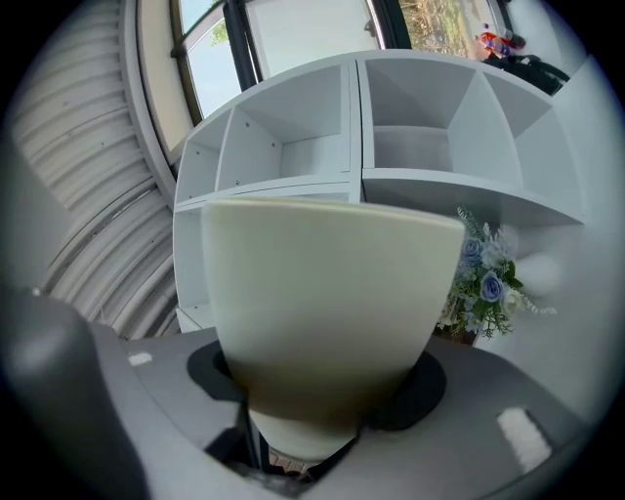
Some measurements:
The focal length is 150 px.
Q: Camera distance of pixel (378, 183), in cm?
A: About 18.7 cm.
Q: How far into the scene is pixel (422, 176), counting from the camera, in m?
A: About 0.148 m.
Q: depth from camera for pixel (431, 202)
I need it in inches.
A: About 9.2 in.
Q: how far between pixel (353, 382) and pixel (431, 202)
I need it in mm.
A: About 312 mm.
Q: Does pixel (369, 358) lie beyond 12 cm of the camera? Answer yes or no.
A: No.
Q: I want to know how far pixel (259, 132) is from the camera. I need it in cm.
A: About 36.7 cm.
